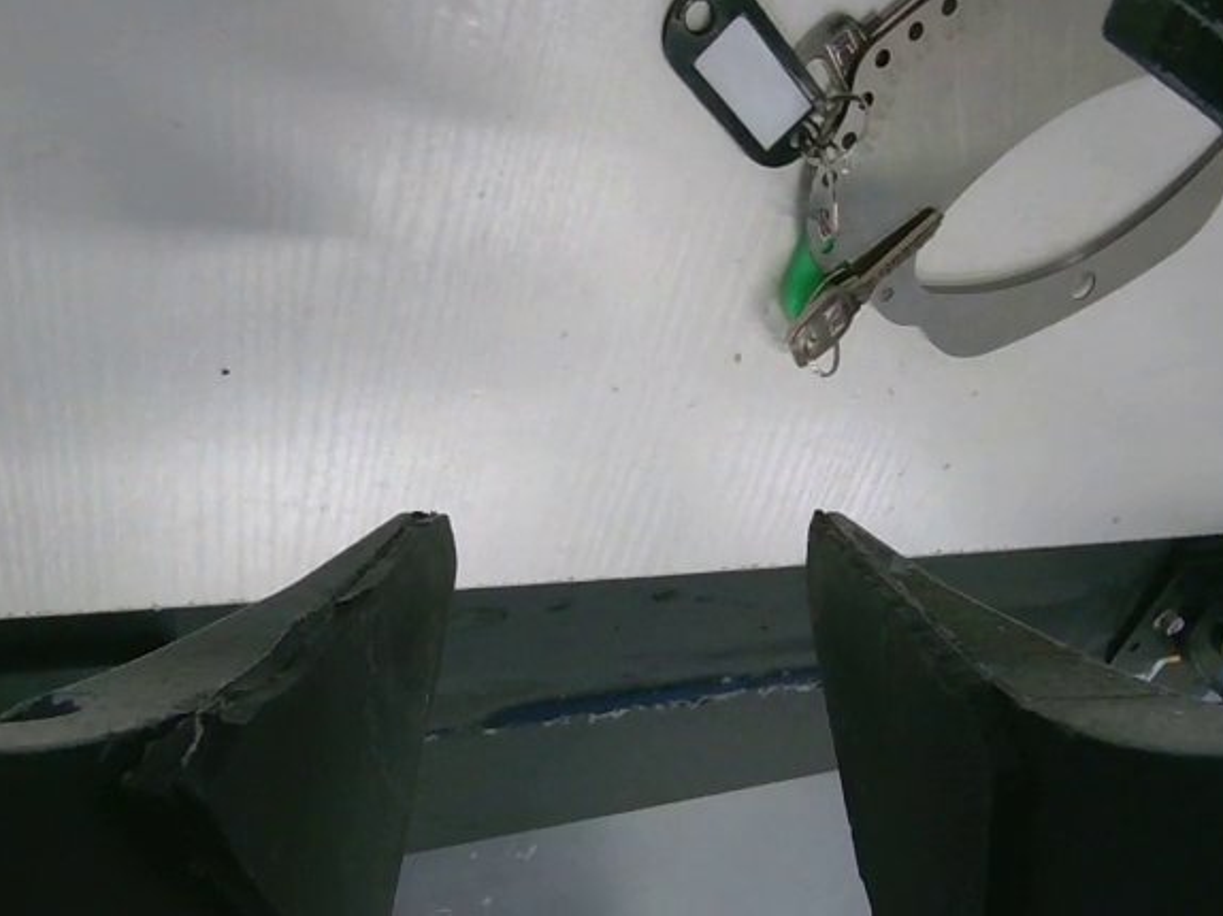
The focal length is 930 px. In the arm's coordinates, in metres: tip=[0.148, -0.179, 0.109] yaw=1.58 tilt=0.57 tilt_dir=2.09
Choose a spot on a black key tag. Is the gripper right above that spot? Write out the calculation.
Black key tag: at (731, 54)
Spot straight below the gripper: (457, 320)
Gap right in the image ≈ 0.063 m
Gap up in the image ≈ 0.051 m
Image right, in the arm's axes = (cos(yaw), sin(yaw)) = (cos(1.58), sin(1.58)) = (-0.009, 1.000)
Image up, in the arm's axes = (-sin(yaw), cos(yaw)) = (-1.000, -0.009)
Move = gap right × image right + gap up × image up = 0.063 × (-0.009, 1.000) + 0.051 × (-1.000, -0.009) = (-0.052, 0.063) m
Target = tip + move = (0.148, -0.179) + (-0.052, 0.063) = (0.096, -0.116) m
Length of the move = √((-0.052)² + 0.063²) = 0.082 m
Lined up (within 0.02 m)? 0.082 ≥ 0.02, so no
